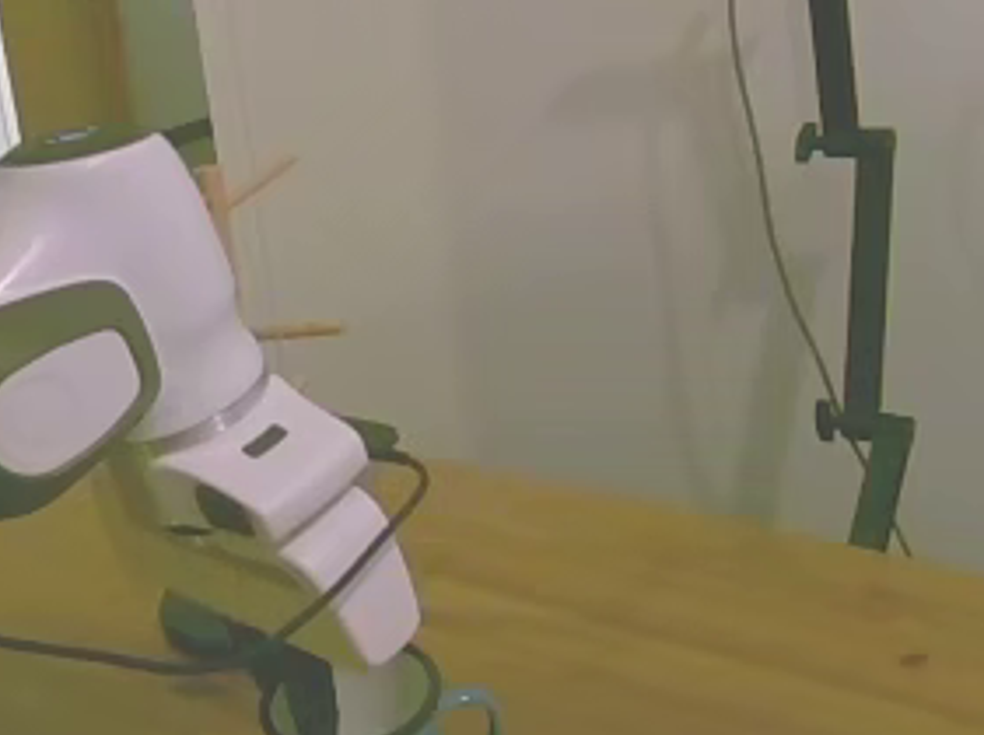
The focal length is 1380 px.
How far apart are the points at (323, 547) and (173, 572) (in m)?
0.144
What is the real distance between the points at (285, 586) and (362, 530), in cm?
5.1
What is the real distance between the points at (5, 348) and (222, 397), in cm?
11.5
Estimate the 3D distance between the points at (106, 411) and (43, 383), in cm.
3.1
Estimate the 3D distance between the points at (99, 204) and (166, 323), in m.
0.059
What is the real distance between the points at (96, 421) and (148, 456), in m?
0.065
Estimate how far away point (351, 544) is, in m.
0.590
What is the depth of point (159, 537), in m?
0.692
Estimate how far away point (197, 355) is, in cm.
59.7
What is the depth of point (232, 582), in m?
0.656
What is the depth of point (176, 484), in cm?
60.2
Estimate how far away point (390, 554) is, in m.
0.601
